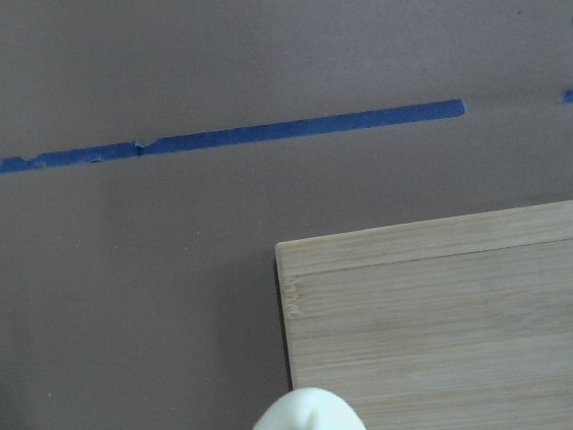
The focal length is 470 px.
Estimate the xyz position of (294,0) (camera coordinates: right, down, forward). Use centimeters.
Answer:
(0.5, -13.5, 29.4)

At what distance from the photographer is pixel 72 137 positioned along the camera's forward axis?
0.301 m

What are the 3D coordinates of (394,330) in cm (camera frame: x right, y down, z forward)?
(5.7, 6.1, 25.0)

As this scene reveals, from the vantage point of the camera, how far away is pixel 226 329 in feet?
0.910

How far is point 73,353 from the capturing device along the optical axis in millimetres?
286

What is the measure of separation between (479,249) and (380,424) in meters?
0.105

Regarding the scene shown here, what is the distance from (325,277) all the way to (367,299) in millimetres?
25

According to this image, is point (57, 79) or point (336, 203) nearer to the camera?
point (336, 203)

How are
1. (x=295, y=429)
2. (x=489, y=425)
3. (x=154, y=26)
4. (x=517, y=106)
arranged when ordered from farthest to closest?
(x=154, y=26)
(x=517, y=106)
(x=489, y=425)
(x=295, y=429)

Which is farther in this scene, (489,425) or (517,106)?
(517,106)

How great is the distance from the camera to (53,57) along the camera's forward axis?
30.8cm

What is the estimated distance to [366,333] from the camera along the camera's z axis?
0.826ft

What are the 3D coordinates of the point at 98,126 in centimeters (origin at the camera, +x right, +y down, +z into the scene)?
(-12.1, -5.7, 30.0)

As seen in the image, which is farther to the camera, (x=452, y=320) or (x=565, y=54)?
(x=565, y=54)

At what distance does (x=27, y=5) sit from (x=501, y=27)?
1.006ft

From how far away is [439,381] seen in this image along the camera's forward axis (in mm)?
246

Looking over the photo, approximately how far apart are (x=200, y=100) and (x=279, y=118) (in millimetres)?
52

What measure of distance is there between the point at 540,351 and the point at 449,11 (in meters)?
0.198

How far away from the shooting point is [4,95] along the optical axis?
30.9 centimetres

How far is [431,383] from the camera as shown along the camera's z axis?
0.246m

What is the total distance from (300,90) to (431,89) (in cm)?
7.8

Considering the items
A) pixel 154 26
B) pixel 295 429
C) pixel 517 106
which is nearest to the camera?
pixel 295 429

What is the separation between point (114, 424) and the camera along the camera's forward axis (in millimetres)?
279
